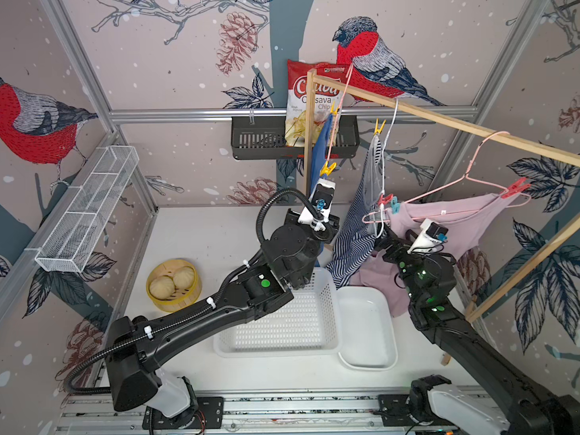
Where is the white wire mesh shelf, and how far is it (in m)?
(66, 248), 0.708 m
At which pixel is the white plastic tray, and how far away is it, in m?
(364, 335), 0.882 m
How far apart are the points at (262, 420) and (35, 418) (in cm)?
59.5
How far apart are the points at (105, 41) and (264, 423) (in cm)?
110.1
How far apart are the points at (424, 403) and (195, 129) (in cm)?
104.8
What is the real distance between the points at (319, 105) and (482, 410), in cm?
81.3
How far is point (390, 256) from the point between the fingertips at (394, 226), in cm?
11.0
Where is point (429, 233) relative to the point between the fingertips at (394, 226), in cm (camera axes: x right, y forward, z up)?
3.3, -11.6, -1.6
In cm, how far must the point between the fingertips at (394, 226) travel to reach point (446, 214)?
12.5
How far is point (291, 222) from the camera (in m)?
0.563
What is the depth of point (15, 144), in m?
0.640
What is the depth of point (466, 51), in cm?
83.0
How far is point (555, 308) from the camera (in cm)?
71.5
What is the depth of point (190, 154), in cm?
109.6
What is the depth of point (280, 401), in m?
0.783
